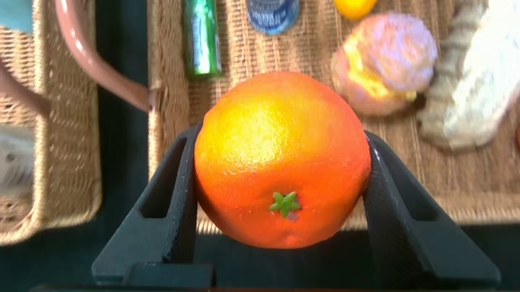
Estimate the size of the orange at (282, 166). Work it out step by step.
Real size ≈ 7.1 cm
Endpoints: (282, 72), (282, 248)
Size in pixels = 248 - 72 = 176 px
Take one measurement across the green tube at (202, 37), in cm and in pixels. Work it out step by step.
Real size ≈ 2.8 cm
Endpoints: (186, 39), (217, 37)
Size in pixels = sqrt((217 - 186)^2 + (39 - 37)^2) = 31 px
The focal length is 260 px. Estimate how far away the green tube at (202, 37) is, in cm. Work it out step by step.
Depth = focal length * real size / size in pixels = 260 * 2.8 / 31 = 23.5 cm
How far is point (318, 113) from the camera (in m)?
0.093
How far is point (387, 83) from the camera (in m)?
0.190
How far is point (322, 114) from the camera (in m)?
0.093
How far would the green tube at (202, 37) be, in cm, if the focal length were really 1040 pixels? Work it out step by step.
Depth = focal length * real size / size in pixels = 1040 * 2.8 / 31 = 93.9 cm
